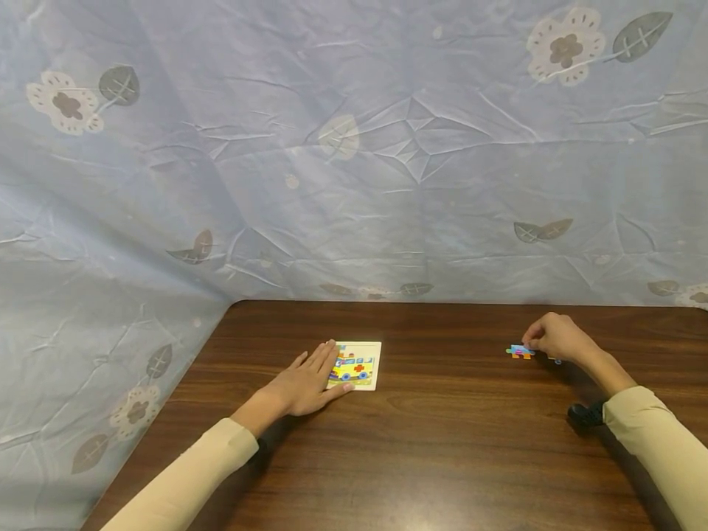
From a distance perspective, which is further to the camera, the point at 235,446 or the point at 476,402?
the point at 476,402

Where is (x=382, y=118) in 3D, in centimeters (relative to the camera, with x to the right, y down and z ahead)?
(3.8, -21.3, 46.3)

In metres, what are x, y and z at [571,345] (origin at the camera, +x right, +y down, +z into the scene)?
(0.328, 0.134, 0.506)

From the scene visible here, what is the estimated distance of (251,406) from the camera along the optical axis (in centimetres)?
50.8

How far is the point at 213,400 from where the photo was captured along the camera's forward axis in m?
0.645

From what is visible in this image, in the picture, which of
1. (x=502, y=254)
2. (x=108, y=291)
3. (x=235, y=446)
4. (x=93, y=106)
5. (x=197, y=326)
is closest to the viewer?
(x=235, y=446)

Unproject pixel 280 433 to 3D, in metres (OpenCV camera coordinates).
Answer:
(-0.114, 0.290, 0.571)

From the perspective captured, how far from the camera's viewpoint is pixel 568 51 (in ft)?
1.203

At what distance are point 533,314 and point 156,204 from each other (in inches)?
28.32

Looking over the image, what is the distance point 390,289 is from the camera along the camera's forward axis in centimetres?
73.2

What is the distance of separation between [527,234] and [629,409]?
1.001ft

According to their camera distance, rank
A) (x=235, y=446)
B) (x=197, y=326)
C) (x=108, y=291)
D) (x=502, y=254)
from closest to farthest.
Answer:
(x=235, y=446) → (x=108, y=291) → (x=502, y=254) → (x=197, y=326)

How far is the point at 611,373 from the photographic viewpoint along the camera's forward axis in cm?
44.5

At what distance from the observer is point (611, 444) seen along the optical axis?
1.558ft

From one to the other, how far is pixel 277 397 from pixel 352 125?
438 mm

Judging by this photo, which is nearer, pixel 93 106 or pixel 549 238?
pixel 93 106

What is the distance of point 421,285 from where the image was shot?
711mm

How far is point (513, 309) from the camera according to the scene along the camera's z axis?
0.712 metres

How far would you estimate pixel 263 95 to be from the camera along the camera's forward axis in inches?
18.64

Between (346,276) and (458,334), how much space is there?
25.5 cm

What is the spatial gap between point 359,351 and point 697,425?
538 millimetres

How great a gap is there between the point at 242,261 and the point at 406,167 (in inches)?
15.83
